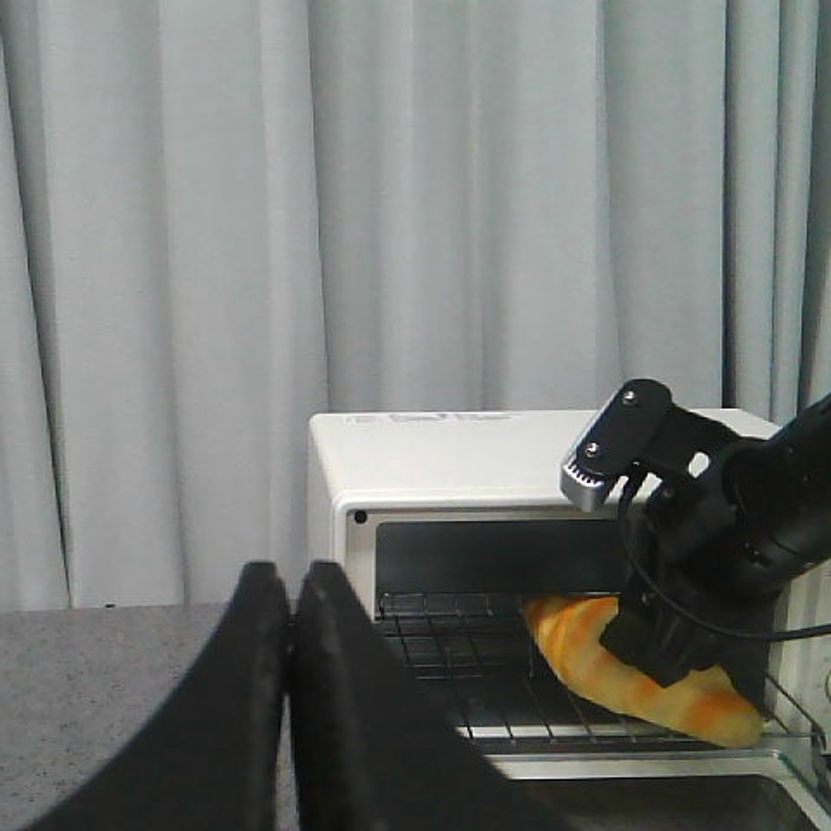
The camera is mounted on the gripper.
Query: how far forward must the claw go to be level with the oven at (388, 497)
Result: 34.2 centimeters
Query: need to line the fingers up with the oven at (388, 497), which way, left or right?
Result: right
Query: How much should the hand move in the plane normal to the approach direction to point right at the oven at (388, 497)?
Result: right by 6.1 centimeters, down by 16.6 centimeters
